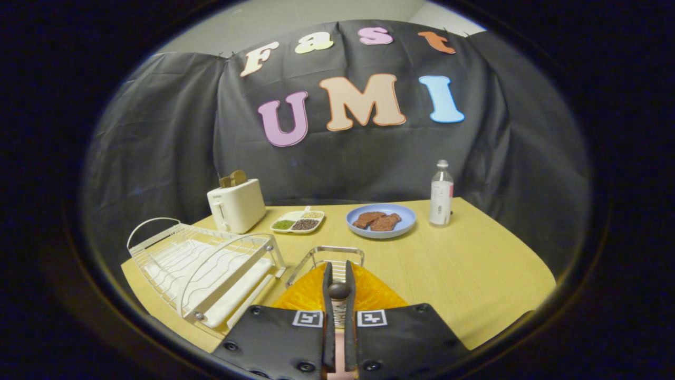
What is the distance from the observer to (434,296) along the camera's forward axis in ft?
0.680

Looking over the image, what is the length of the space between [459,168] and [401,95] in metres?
0.456

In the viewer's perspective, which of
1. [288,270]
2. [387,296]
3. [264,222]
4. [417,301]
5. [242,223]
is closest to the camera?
[387,296]

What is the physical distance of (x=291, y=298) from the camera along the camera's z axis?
0.083 m

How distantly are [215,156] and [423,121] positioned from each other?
3.920 feet

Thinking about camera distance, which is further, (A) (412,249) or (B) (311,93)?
(B) (311,93)

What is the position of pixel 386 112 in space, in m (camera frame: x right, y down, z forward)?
(0.202, -0.420, 0.651)

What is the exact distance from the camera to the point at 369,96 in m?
0.640

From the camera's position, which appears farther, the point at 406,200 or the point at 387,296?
the point at 406,200

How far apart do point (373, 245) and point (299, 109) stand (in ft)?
2.439

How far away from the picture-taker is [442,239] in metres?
0.353

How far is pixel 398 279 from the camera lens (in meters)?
0.268

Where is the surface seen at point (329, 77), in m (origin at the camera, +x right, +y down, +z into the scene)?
(-0.053, -0.652, 0.635)

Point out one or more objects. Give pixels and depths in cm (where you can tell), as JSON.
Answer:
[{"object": "spoon", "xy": [339, 291]}, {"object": "cream toaster", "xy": [235, 206], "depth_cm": 48.1}, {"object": "clear bottle", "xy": [442, 195]}, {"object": "white wire dish rack", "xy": [200, 269]}, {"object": "small wire basket", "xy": [338, 249]}, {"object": "table", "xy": [474, 269], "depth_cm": 22.8}]

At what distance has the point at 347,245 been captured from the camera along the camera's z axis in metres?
0.406

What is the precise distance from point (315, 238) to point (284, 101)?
0.760 meters

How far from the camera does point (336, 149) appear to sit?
29.45 inches

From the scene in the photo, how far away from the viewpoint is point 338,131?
2.362 feet
